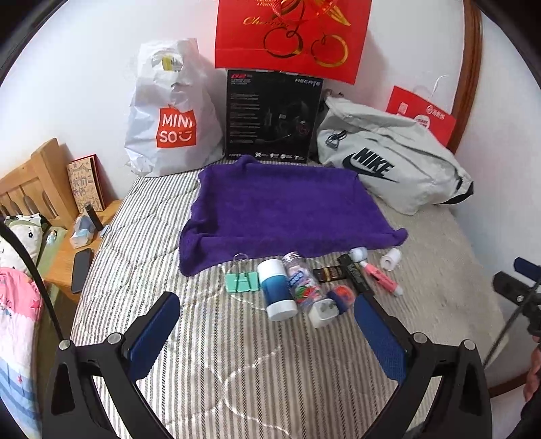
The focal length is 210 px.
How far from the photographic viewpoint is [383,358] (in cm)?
7.0

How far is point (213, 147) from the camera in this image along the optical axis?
0.45 metres

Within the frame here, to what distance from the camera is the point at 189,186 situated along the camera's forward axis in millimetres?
420

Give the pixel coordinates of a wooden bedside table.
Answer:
(64, 260)

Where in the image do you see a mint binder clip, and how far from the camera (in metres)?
(242,281), 0.273 metres

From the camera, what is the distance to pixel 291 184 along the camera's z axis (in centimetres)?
43.9

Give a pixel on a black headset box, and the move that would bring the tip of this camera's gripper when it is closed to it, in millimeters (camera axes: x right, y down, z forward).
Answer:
(272, 118), offset (12, -299, 292)

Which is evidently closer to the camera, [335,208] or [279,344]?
[279,344]

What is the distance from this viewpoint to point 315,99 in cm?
38.8

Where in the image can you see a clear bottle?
[301,282]

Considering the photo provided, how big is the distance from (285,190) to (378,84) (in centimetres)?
44.1

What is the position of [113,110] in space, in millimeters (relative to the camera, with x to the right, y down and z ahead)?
(-464, -374, 409)

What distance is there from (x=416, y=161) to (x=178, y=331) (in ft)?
1.75

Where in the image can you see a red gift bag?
[291, 37]

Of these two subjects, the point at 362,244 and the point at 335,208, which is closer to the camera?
the point at 362,244

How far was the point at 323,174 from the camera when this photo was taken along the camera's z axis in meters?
0.44

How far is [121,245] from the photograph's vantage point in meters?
0.30

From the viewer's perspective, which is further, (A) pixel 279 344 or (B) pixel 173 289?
(B) pixel 173 289

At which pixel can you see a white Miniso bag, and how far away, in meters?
[169, 115], 0.325 meters

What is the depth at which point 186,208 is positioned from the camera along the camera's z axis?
372 mm

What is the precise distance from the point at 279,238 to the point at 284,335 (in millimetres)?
133

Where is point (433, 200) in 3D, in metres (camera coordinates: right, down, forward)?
(0.397, -0.083, 0.377)

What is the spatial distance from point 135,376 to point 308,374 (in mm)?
209
